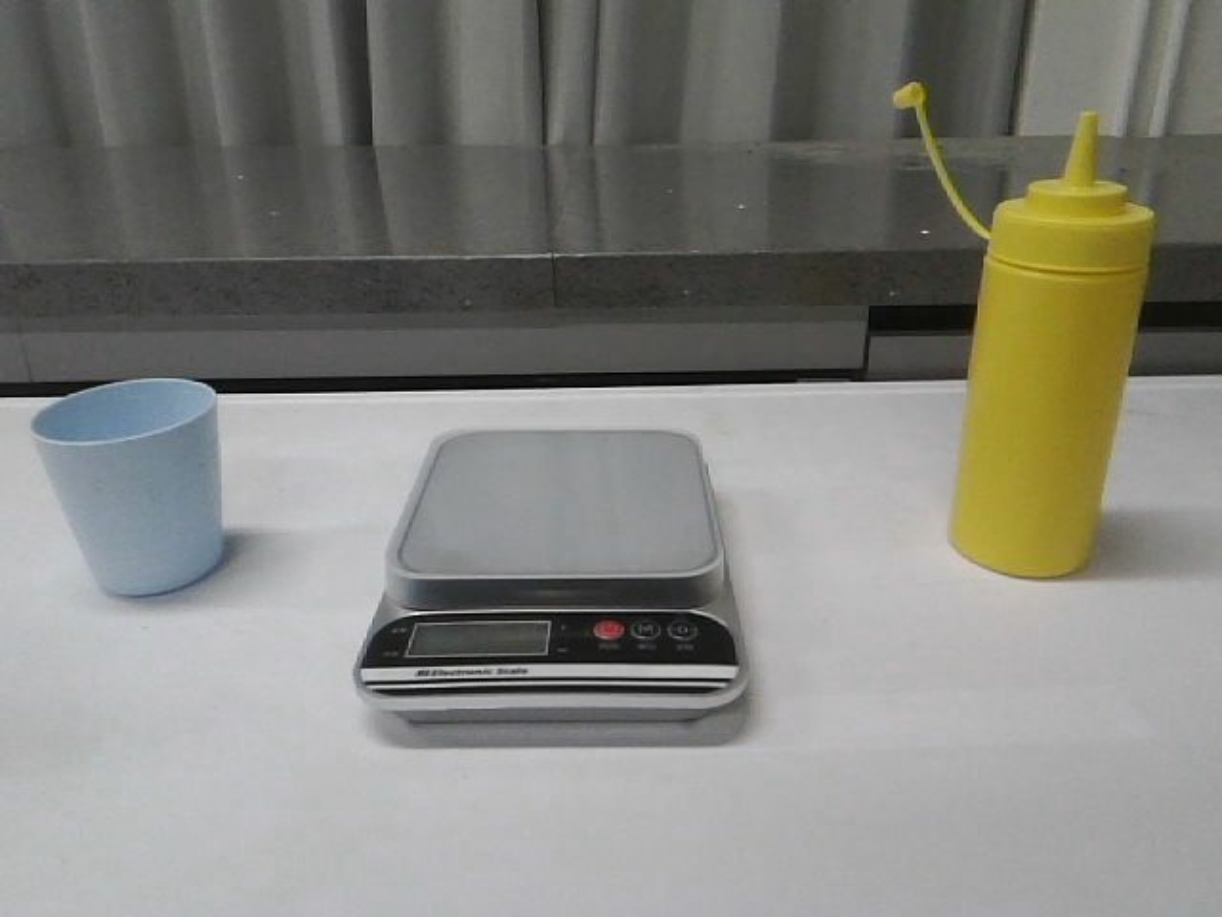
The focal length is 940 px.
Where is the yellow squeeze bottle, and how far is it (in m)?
(1054, 325), 0.389 m
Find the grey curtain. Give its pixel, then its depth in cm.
(77, 75), 125.7 cm
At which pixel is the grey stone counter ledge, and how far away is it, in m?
(713, 224), 1.291 m
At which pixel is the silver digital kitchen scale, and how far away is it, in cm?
(558, 589), 38.9 cm
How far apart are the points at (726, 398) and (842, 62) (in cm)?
79.9
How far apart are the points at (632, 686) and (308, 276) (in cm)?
40.9
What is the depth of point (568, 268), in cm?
62.8
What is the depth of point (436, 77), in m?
1.21
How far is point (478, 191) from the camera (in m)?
1.25
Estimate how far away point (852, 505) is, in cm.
49.8
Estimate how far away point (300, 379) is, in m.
0.67
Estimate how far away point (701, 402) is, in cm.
63.8
